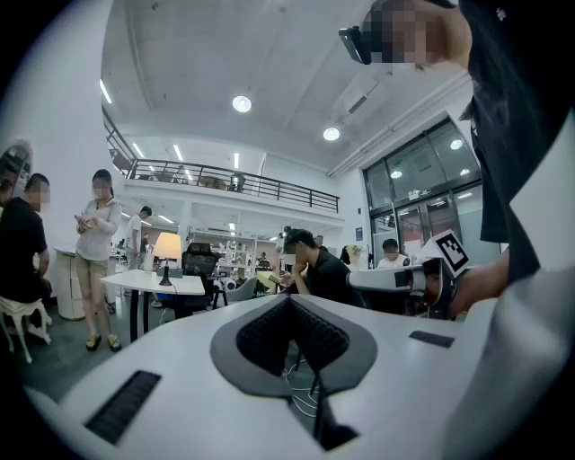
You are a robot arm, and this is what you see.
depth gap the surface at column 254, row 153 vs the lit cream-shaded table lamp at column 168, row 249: 398 cm
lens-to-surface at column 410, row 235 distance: 294 cm
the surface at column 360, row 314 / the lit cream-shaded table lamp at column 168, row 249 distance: 106 cm
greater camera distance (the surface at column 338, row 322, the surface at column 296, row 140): The surface at column 296, row 140
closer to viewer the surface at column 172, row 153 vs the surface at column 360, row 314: The surface at column 360, row 314
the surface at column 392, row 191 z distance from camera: 350 cm
